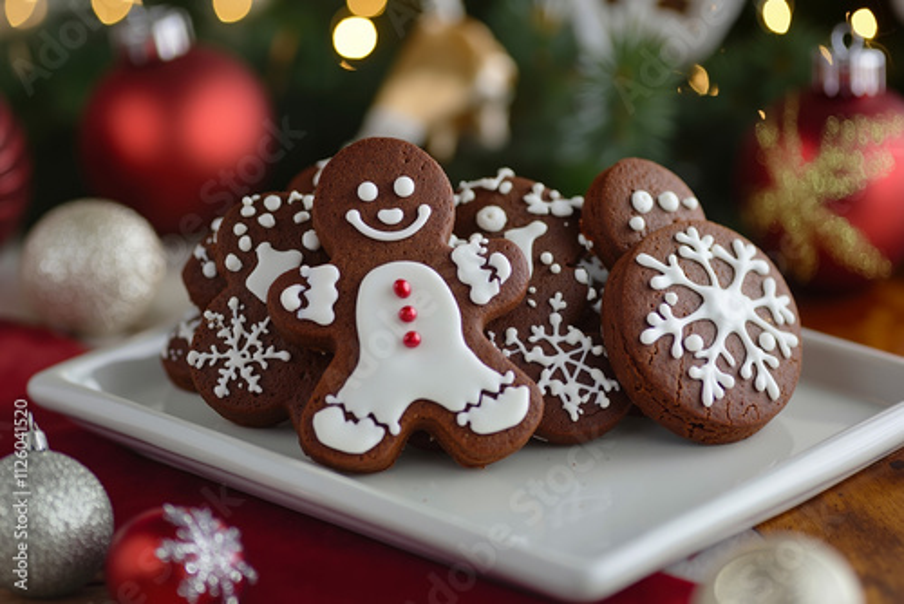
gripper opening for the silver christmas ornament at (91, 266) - 49mm
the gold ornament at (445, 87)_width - 56mm
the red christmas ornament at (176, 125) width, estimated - 76mm
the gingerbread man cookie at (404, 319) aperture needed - 69mm
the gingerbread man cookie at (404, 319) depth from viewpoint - 505mm
